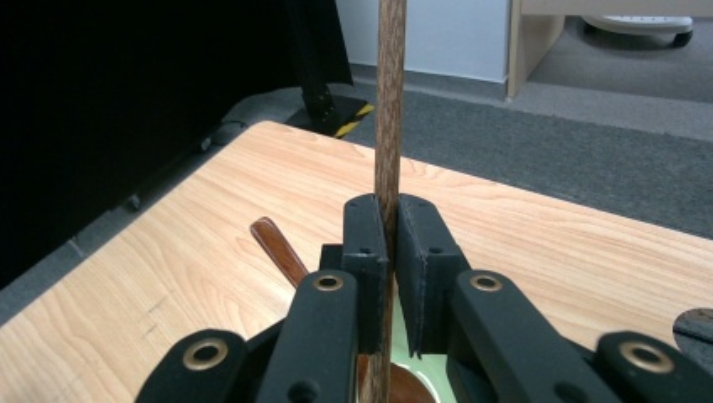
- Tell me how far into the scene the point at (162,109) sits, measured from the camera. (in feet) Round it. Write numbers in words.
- four feet
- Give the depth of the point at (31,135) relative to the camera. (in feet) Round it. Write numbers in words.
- three feet
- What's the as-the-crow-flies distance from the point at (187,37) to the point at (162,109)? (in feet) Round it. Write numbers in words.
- one foot
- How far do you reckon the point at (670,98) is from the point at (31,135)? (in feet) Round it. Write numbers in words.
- seven feet
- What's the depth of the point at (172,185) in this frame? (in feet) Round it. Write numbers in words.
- five feet
